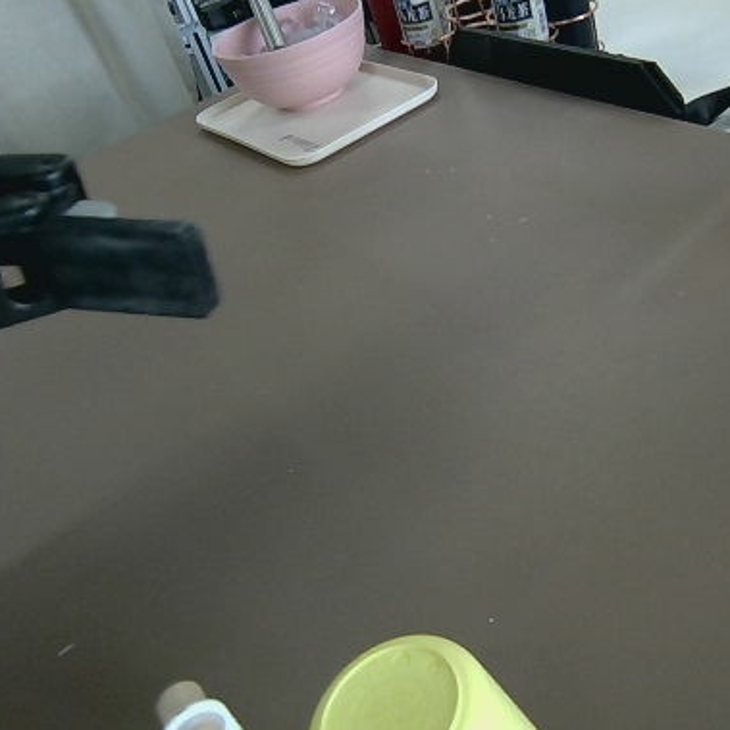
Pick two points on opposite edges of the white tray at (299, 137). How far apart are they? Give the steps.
Real span ≈ 26.8 cm
Edge pixels: (231, 139), (437, 88)
Span in the image = √((437 - 231)² + (139 - 88)²) = 212 px
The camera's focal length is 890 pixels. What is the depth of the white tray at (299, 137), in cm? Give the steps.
Distance = focal length · real span / span in the image = 890 · 26.8 / 212 = 112.5 cm
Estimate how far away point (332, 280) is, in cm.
78.7
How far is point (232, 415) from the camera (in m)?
0.67
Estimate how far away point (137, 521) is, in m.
0.60
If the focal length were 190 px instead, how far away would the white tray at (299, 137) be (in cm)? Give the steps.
Distance = focal length · real span / span in the image = 190 · 26.8 / 212 = 24.0 cm
